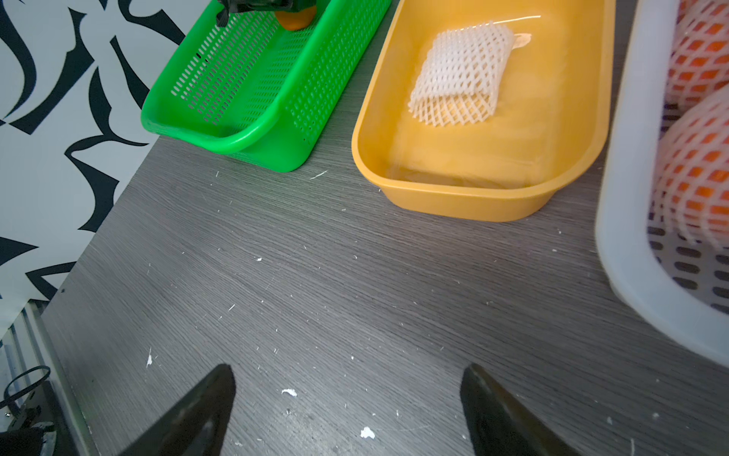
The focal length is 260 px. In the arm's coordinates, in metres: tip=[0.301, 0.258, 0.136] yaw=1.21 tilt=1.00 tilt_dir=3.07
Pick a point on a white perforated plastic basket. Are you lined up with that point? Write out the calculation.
White perforated plastic basket: at (646, 262)
Where the gripper would land if it went straight down: (416, 374)
Gap right in the picture: about 0.102 m
Gap up in the picture: about 0.034 m
Picture right, in the arm's axes = (cos(yaw), sin(yaw)) = (cos(1.21), sin(1.21)) = (0.353, 0.936)
Picture up, in the arm's axes = (-sin(yaw), cos(yaw)) = (-0.936, 0.353)
Move = gap right * picture right + gap up * picture up = 0.102 * (0.353, 0.936) + 0.034 * (-0.936, 0.353) = (0.004, 0.107) m
Target = tip + move = (0.301, 0.258) + (0.004, 0.107) = (0.305, 0.365) m
Length of the move = sqrt(0.004^2 + 0.107^2) = 0.107 m
Lined up (within 0.02 m)? 0.107 >= 0.02, so no
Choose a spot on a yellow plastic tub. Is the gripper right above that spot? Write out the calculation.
Yellow plastic tub: at (489, 170)
Where the gripper would land if it went straight down: (416, 374)
Gap right in the picture: about 0.081 m
Gap up in the picture: about 0.148 m
Picture right, in the arm's axes = (cos(yaw), sin(yaw)) = (cos(1.21), sin(1.21)) = (0.353, 0.936)
Picture up, in the arm's axes = (-sin(yaw), cos(yaw)) = (-0.936, 0.353)
Move = gap right * picture right + gap up * picture up = 0.081 * (0.353, 0.936) + 0.148 * (-0.936, 0.353) = (-0.110, 0.128) m
Target = tip + move = (0.301, 0.258) + (-0.110, 0.128) = (0.191, 0.386) m
Length of the move = sqrt((-0.110)^2 + 0.128^2) = 0.169 m
Lined up (within 0.02 m)? 0.169 >= 0.02, so no
